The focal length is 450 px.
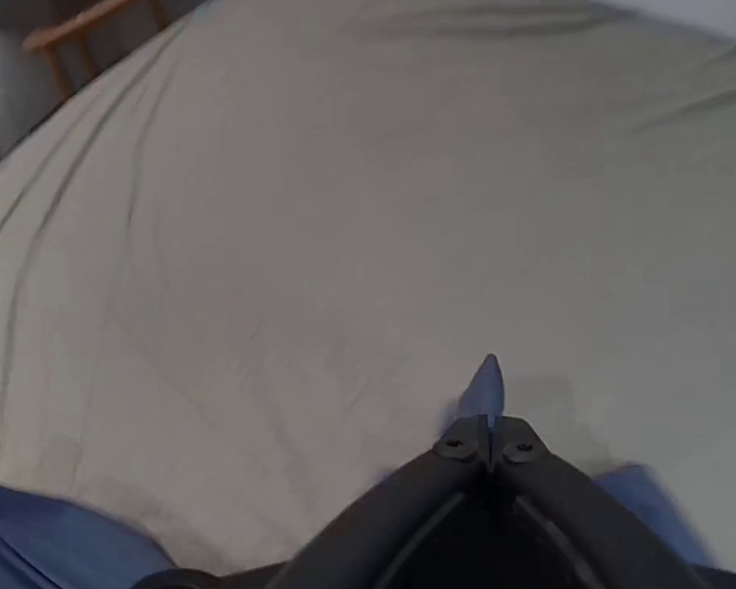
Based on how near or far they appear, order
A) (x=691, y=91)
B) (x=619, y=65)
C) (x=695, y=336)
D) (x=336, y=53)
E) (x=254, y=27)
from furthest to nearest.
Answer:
(x=254, y=27) > (x=336, y=53) > (x=619, y=65) > (x=691, y=91) > (x=695, y=336)

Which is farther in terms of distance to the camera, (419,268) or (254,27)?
(254,27)

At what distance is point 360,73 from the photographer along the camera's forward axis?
70.6 cm

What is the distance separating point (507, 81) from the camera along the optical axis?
63.7cm

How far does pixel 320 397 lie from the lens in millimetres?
405

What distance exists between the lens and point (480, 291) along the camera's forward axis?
437mm

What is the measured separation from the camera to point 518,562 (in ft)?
0.27

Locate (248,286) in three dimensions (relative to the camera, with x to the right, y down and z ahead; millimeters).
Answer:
(-130, -6, 487)

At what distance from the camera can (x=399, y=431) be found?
1.232 feet

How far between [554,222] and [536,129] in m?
0.17

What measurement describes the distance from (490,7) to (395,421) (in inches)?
33.83

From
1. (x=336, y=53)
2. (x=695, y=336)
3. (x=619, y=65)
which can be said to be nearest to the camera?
(x=695, y=336)

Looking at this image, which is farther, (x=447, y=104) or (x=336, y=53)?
(x=336, y=53)

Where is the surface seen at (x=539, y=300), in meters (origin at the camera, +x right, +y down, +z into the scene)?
(0.164, 0.008, 0.417)

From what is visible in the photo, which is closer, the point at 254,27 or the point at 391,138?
the point at 391,138

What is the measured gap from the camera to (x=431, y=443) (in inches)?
14.37

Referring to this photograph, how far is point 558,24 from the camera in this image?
0.73 metres

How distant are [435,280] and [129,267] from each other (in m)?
0.38

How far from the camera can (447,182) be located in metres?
0.53

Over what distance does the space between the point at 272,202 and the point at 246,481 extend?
32.6 centimetres

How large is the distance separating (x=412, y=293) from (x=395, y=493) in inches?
14.57

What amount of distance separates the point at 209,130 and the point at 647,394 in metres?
0.69

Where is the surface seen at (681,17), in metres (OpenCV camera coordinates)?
(0.654, -0.601, 0.686)
